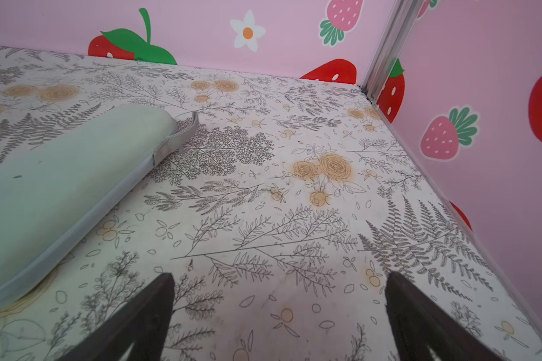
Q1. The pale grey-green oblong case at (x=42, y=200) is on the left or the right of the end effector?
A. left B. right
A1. A. left

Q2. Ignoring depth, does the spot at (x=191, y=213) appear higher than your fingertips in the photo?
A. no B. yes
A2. B. yes

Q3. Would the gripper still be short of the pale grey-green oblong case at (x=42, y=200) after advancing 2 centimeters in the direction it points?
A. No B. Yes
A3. B. Yes

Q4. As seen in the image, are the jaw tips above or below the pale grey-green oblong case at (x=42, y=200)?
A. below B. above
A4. A. below

